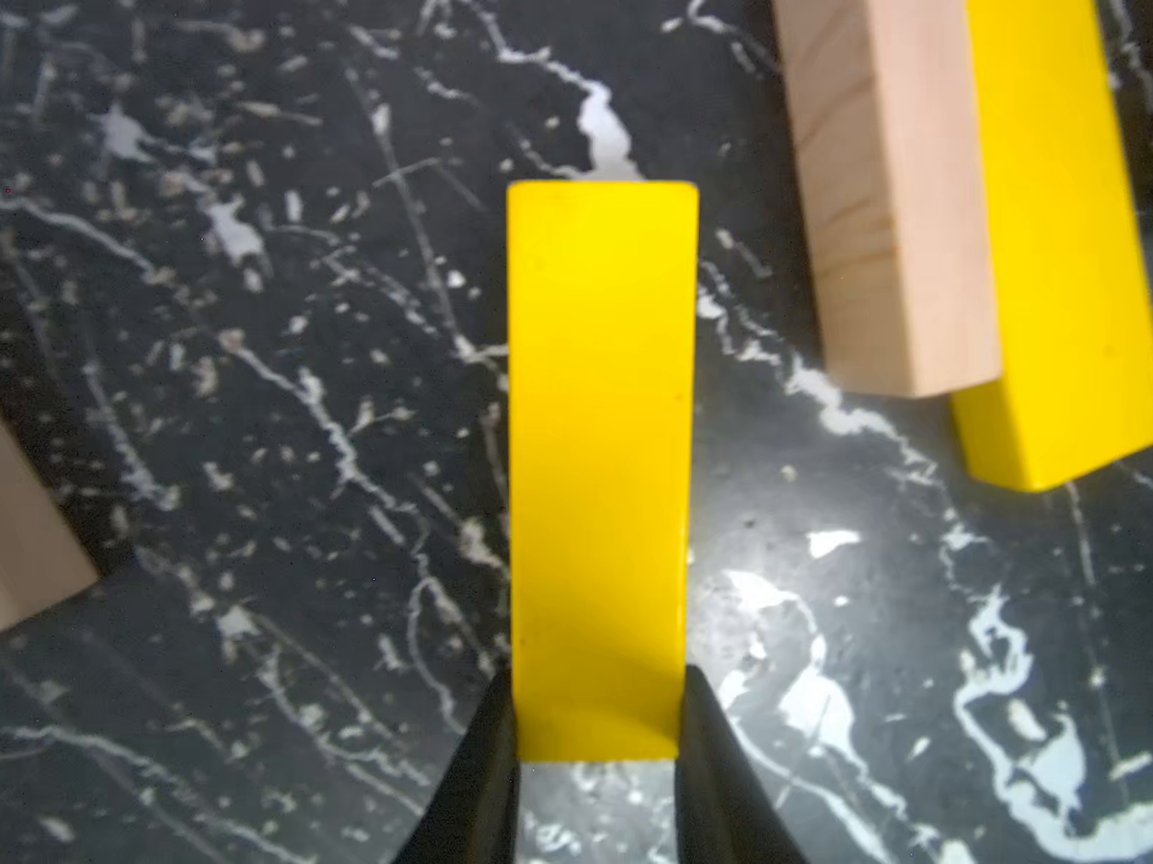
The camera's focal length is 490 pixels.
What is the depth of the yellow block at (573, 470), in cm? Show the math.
Actual size: about 2.7 cm
Edge pixels: (511, 470), (689, 472)
Apparent size = sqrt((689 - 511)^2 + (472 - 470)^2) = 178 px
Distance = focal length * actual size / apparent size = 490 * 2.7 / 178 = 7.4 cm
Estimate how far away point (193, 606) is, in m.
0.09
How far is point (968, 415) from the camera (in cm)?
9.3
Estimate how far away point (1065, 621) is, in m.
0.11
